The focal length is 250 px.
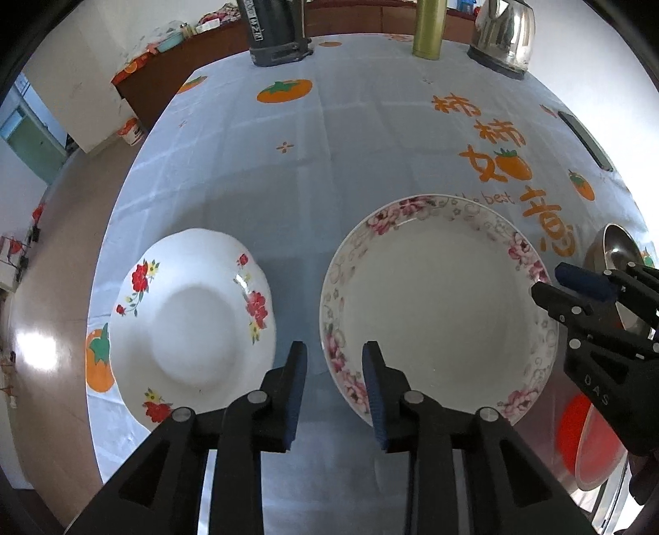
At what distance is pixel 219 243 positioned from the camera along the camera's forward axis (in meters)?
0.18

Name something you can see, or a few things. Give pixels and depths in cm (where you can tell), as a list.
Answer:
- red bowl [584,440]
- pink-flowered plate [436,304]: 17.1 cm

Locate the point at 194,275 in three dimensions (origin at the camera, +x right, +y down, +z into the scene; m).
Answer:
(-0.122, -0.007, 0.200)

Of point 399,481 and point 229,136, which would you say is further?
point 229,136

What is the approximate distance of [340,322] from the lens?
0.522 feet

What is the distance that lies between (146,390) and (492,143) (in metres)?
0.46

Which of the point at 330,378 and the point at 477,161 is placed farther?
the point at 477,161

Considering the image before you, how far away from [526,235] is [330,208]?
0.19m

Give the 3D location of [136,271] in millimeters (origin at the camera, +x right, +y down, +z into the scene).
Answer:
(-185, -11, 187)

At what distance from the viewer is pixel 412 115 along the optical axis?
0.26 meters

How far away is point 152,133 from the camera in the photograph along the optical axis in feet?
1.08

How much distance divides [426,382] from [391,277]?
7.8cm

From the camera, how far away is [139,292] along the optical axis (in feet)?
0.62

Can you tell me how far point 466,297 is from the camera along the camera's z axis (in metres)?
0.17

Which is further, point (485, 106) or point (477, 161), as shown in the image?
point (485, 106)

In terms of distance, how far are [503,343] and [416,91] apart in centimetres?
35.3

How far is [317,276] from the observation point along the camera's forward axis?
0.20m

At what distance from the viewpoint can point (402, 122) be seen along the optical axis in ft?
0.83
